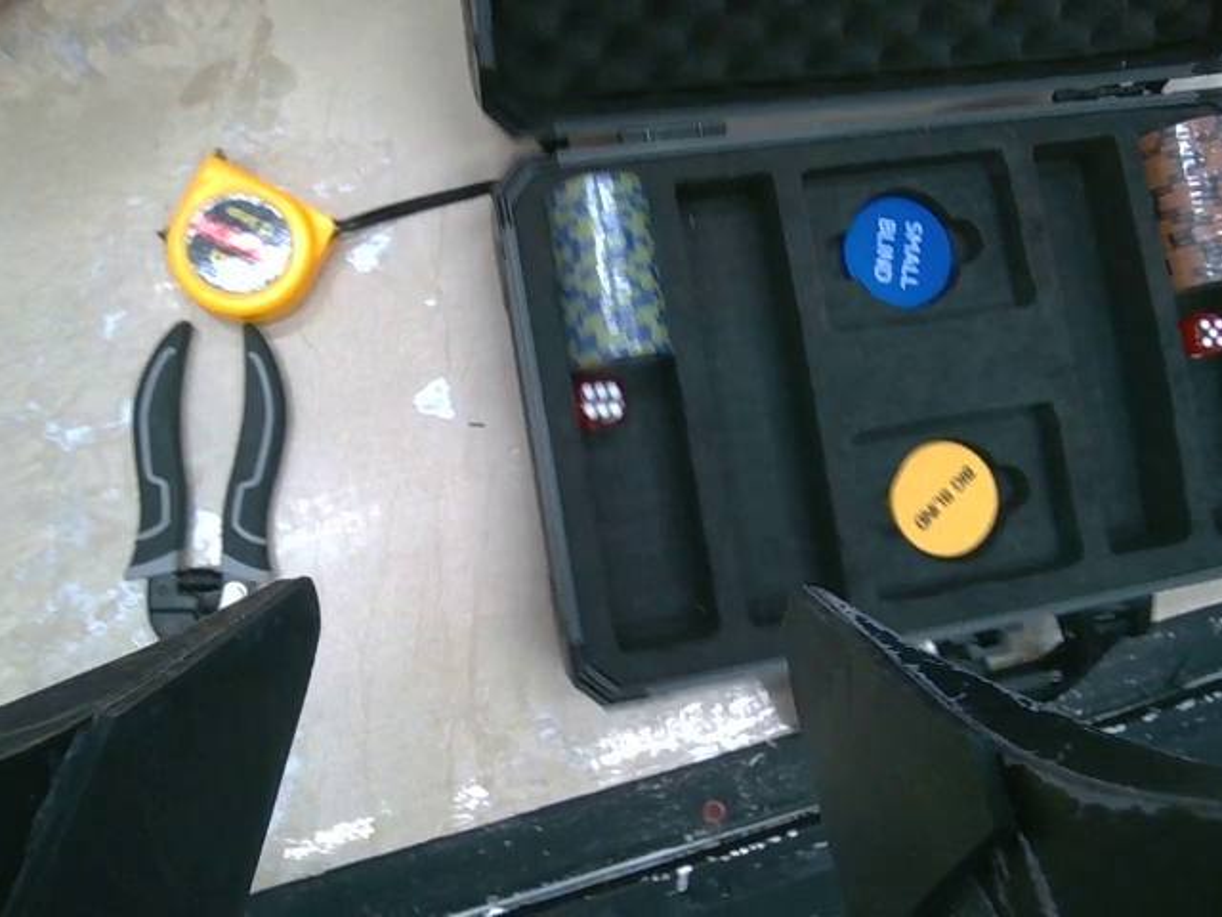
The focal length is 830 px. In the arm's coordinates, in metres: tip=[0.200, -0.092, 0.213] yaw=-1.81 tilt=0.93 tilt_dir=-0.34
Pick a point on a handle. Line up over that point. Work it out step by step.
Handle: pixel (245, 524)
Spot straight below the gripper: (507, 560)
Offset right in the picture ~ -0.105 m
Offset up in the picture ~ 0.014 m
Picture right, in the arm's axes = (cos(yaw), sin(yaw)) = (cos(-1.81), sin(-1.81)) = (-0.237, -0.972)
Picture up, in the arm's axes = (-sin(yaw), cos(yaw)) = (0.972, -0.237)
Move = offset right * picture right + offset up * picture up = -0.105 * (-0.237, -0.972) + 0.014 * (0.972, -0.237) = (0.038, 0.099) m
Goal = tip + move = (0.200, -0.092) + (0.038, 0.099) = (0.238, 0.007) m
Length of the move = sqrt(0.038**2 + 0.099**2) = 0.106 m
Already lined up (within 0.02 m)? 0.106 >= 0.02, so no
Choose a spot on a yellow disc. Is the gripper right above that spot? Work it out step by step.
Yellow disc: pixel (942, 488)
Spot straight below the gripper: (507, 560)
Offset right in the picture ~ 0.171 m
Offset up in the picture ~ 0.032 m
Picture right, in the arm's axes = (cos(yaw), sin(yaw)) = (cos(-1.81), sin(-1.81)) = (-0.237, -0.972)
Picture up, in the arm's axes = (-sin(yaw), cos(yaw)) = (0.972, -0.237)
Move = offset right * picture right + offset up * picture up = 0.171 * (-0.237, -0.972) + 0.032 * (0.972, -0.237) = (-0.009, -0.174) m
Goal = tip + move = (0.200, -0.092) + (-0.009, -0.174) = (0.191, -0.266) m
Length of the move = sqrt((-0.009)**2 + (-0.174)**2) = 0.174 m
Lined up (within 0.02 m)? 0.174 >= 0.02, so no
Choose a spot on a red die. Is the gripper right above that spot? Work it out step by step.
Red die: pixel (1201, 325)
Spot straight below the gripper: (507, 560)
Offset right in the picture ~ 0.295 m
Offset up in the picture ~ 0.103 m
Picture right, in the arm's axes = (cos(yaw), sin(yaw)) = (cos(-1.81), sin(-1.81)) = (-0.237, -0.972)
Picture up, in the arm's axes = (-sin(yaw), cos(yaw)) = (0.972, -0.237)
Move = offset right * picture right + offset up * picture up = 0.295 * (-0.237, -0.972) + 0.103 * (0.972, -0.237) = (0.030, -0.311) m
Goal = tip + move = (0.200, -0.092) + (0.030, -0.311) = (0.230, -0.403) m
Length of the move = sqrt(0.030**2 + (-0.311)**2) = 0.312 m
Lined up (within 0.02 m)? 0.312 >= 0.02, so no
